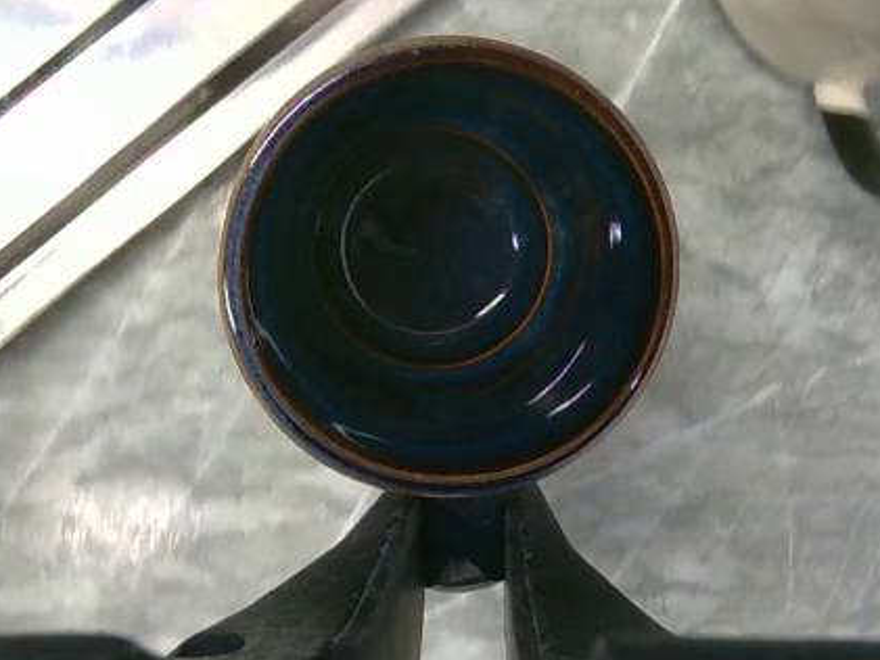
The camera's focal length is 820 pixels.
Can you estimate how wide the dark blue mug @ [448, 262] actually is (centimeters)? Tell me briefly.

Somewhere near 6.5 cm.

If I'm looking through this camera, how far away is the dark blue mug @ [448, 262] (centimeters)? Tell me briefly.

Approximately 14.0 cm.

